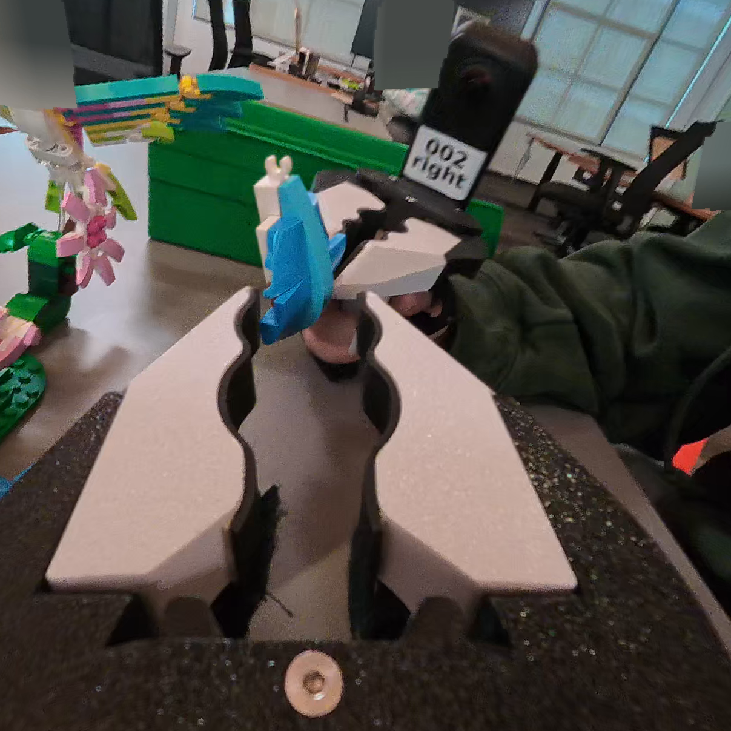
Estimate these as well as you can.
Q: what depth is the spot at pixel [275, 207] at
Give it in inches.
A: 5 in
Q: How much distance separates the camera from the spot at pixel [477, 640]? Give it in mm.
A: 69 mm
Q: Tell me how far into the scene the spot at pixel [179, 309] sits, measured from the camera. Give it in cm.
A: 31 cm
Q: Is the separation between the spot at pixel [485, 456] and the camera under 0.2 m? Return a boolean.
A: true
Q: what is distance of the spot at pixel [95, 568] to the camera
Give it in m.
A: 0.06 m
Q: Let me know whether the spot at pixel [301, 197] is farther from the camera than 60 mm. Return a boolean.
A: true
